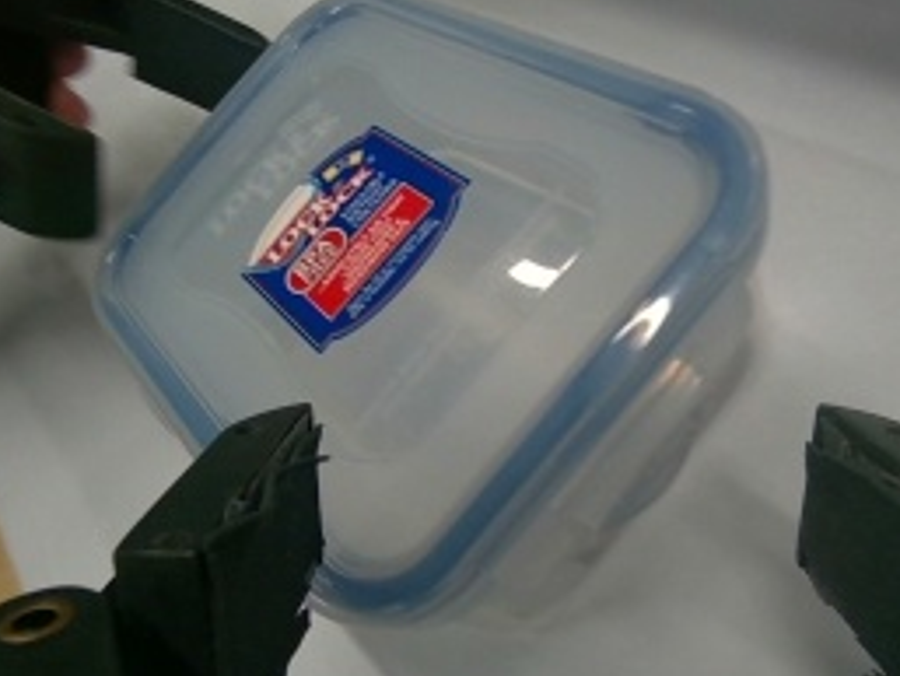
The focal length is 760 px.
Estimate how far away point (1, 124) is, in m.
0.134
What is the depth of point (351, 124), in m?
0.143
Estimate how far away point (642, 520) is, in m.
0.143
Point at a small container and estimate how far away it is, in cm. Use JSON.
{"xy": [439, 246], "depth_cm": 12.1}
